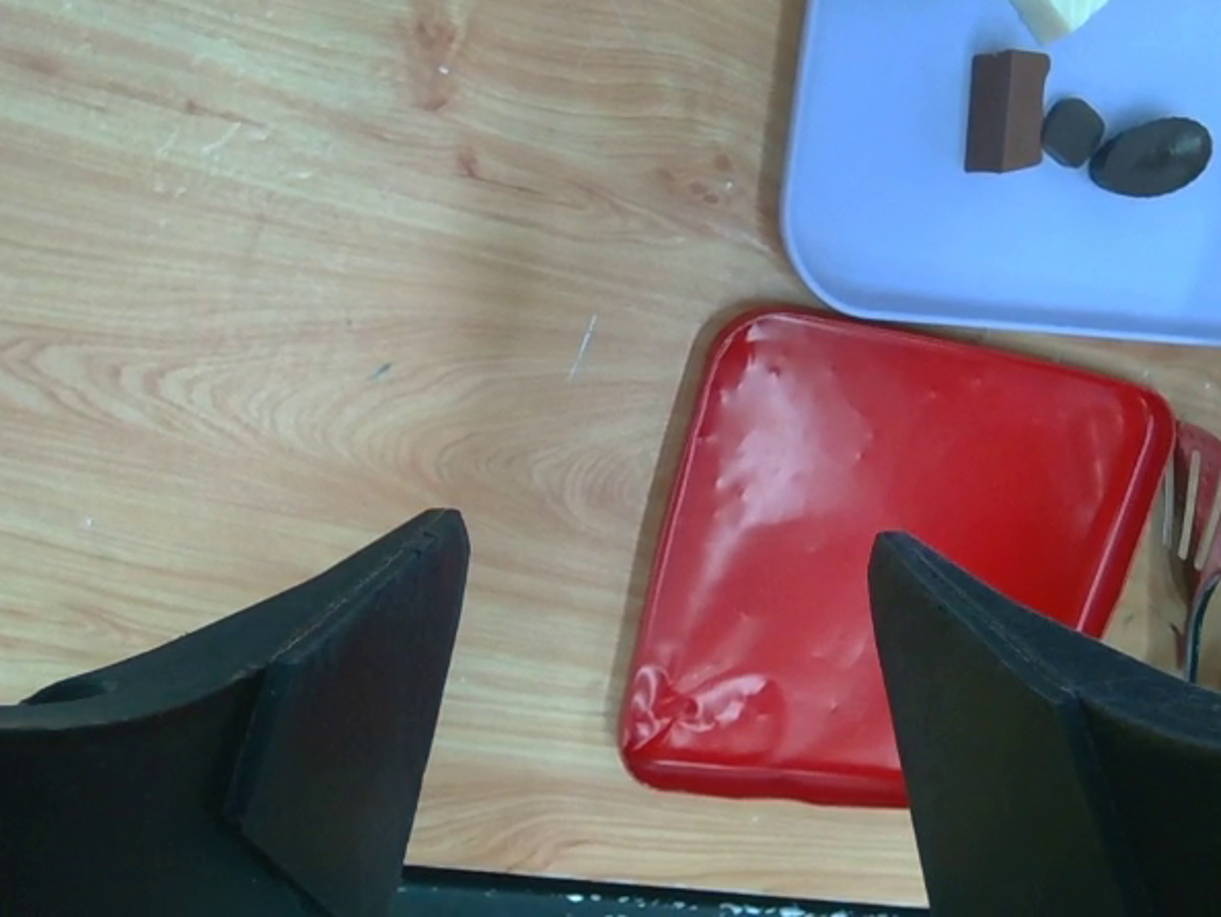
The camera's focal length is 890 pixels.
Based on the photo, is the chocolate seen at [1008, 79] too wide to grip with fingers that open to 0.4 in? (yes/no) -> yes
Up or down in the image: which way must the tray seen at [928, 243] move to reach the chocolate seen at [1008, 79]? -> up
hey, quick one: which side does the chocolate seen at [1008, 79] need to scoot toward to be centred horizontally in the picture? -> left
Tell me: right or left, which way does the tray seen at [928, 243] have to move to be centred across the width of the photo? -> left
